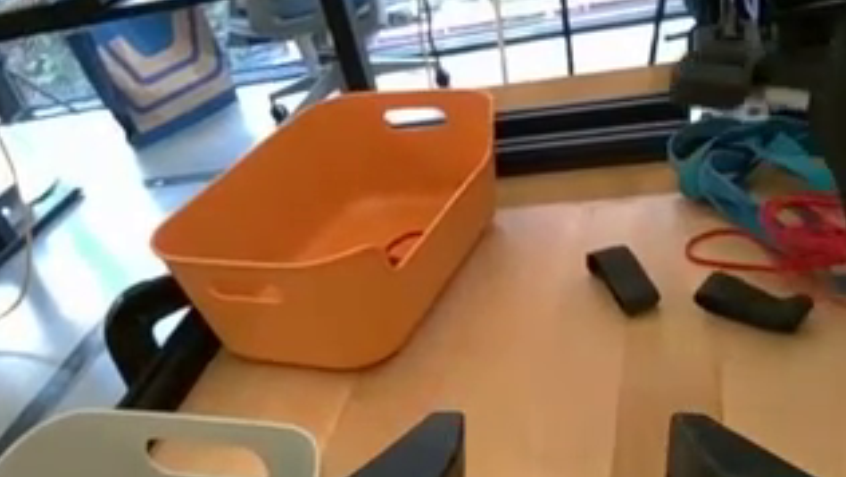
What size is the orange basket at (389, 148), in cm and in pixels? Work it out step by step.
Physical size ≈ 21.4 cm
Edge pixels: (219, 335), (494, 113)
Size in pixels = √((494 − 219)² + (335 − 113)²) = 353 px
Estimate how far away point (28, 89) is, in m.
3.594
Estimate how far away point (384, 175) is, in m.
0.604
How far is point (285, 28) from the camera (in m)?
2.831
